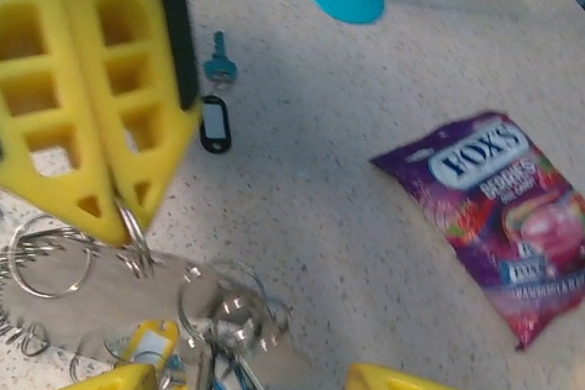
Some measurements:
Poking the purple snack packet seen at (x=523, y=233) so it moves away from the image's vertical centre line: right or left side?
Left
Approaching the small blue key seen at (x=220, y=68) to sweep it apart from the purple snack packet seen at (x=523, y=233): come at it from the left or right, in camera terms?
Right
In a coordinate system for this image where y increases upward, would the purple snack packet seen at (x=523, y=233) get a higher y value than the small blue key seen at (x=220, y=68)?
No
